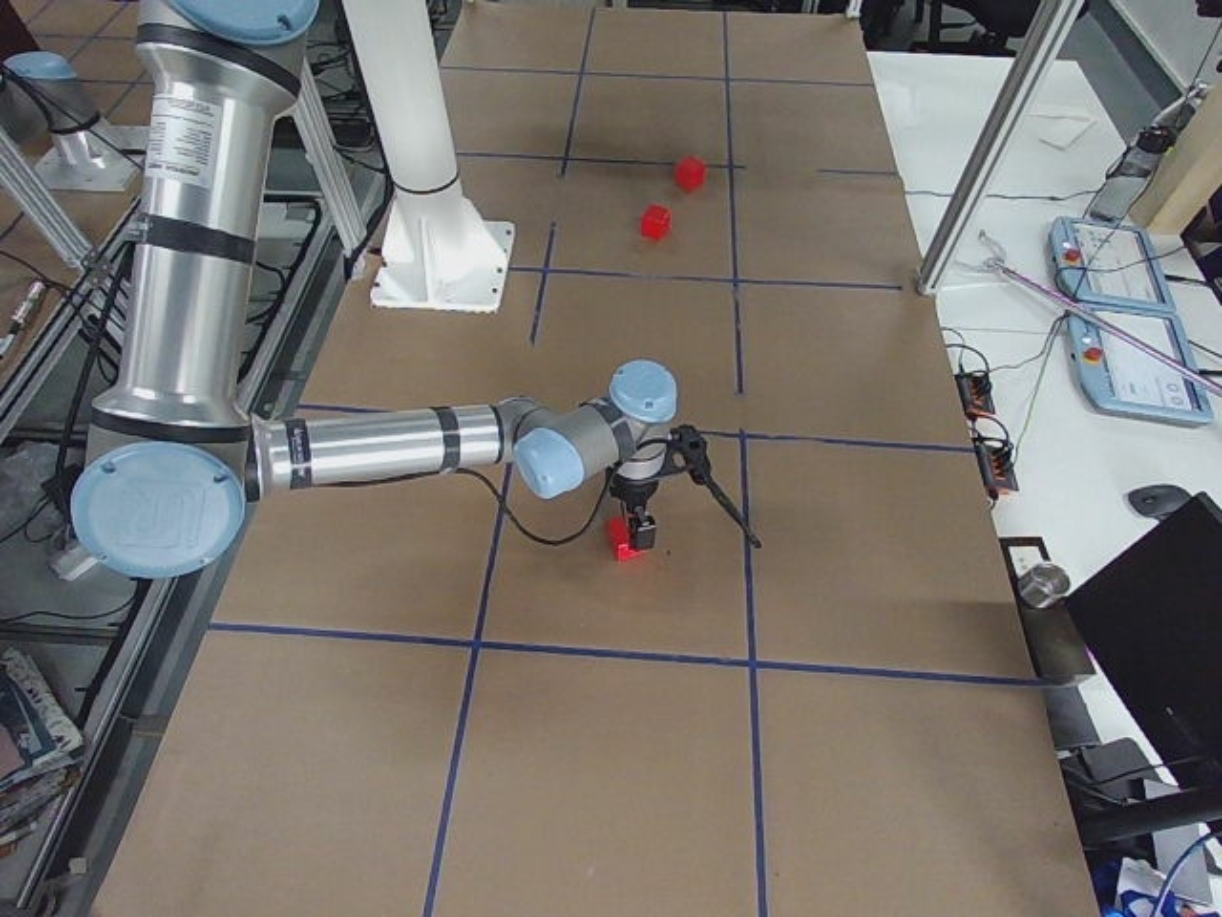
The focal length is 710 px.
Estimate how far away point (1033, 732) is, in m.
0.95
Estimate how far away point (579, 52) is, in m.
2.00
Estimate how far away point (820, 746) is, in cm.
94.4
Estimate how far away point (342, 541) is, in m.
1.12
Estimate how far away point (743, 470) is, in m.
1.20
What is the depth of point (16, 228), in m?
1.59
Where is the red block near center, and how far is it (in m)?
(655, 220), 1.518 m
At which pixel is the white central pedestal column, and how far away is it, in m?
(438, 253), 1.376 m
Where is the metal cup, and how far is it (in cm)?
(1041, 585), 108.5 cm
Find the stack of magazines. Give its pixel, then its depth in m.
(41, 747), 1.523 m
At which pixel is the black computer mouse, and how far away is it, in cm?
(1156, 501), 125.7 cm
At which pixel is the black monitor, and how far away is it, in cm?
(1152, 621), 85.9 cm
